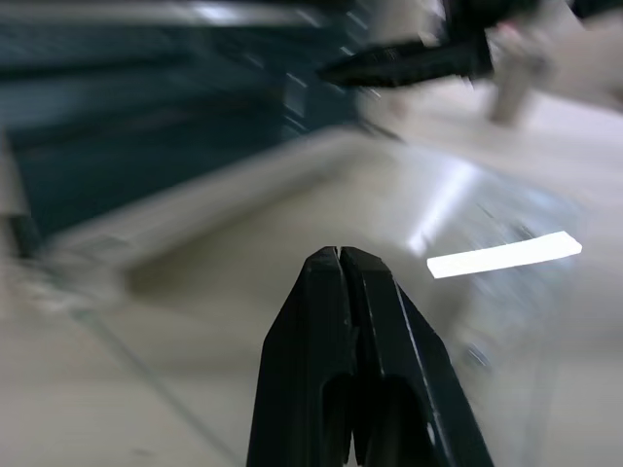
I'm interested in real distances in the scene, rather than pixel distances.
Prompt: Distance, pixel (451,65) to pixel (430,70)?
Response: 1.1 cm.

Prompt: quick q: pixel (430,70) under 11 cm from the cam?
Response: No.

Prompt: How far apart are pixel (371,62) and pixel (371,305) in real space, point to point?
Response: 20.0 cm.

Prompt: Say the depth of pixel (270,362).
Response: 6.3 cm.

Prompt: Which would the camera see as farther away: pixel (277,330) or pixel (451,65)?
Response: Pixel (451,65).

Prompt: Need depth of pixel (371,336) from the camera.
Response: 6.3 cm.

Prompt: Is pixel (371,62) less than 12 cm away from where the picture was taken?
Response: No.

Prompt: How far off is pixel (371,305) from whoever took this picture?
Response: 6.8 cm.

